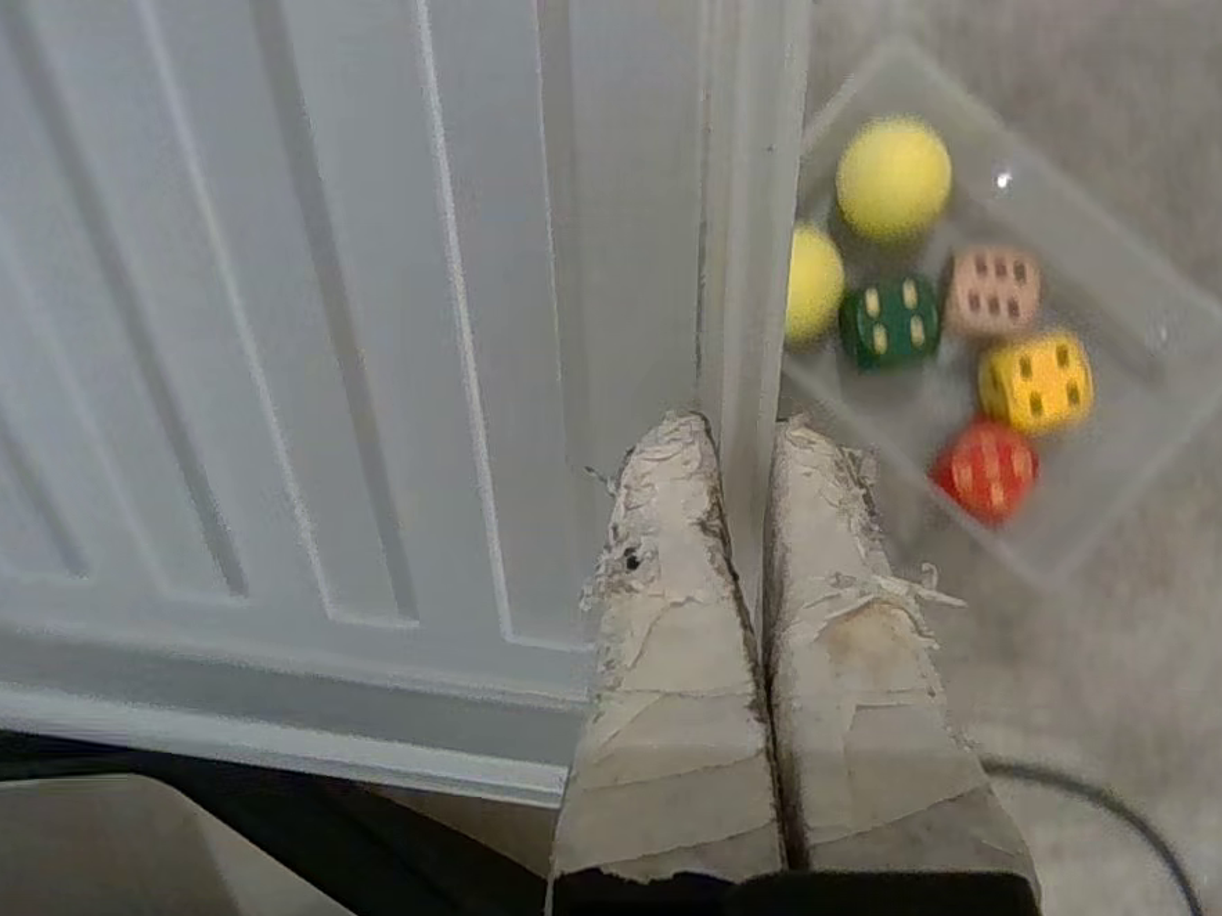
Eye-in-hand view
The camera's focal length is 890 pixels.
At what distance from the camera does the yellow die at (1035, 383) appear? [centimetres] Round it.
Approximately 50cm.
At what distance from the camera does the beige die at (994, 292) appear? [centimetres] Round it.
Approximately 50cm.
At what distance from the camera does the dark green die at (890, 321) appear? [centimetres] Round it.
Approximately 50cm.
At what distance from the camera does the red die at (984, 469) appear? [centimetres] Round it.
Approximately 51cm.
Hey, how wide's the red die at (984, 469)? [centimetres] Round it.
Approximately 6cm.
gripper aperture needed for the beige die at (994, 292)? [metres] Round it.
Approximately 0.05m.
